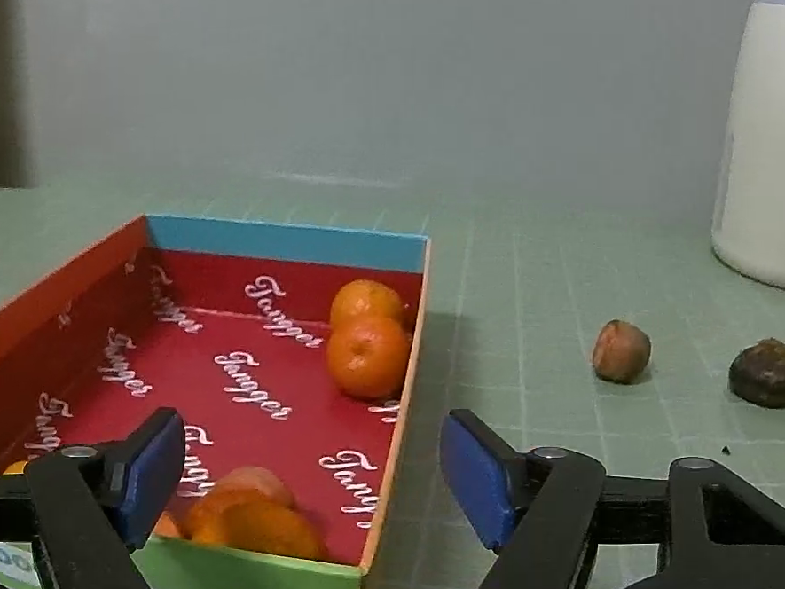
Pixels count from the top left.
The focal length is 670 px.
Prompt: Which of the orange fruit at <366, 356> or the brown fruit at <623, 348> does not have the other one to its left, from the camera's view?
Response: The orange fruit.

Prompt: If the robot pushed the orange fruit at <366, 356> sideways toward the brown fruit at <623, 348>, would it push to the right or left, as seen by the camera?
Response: Right.

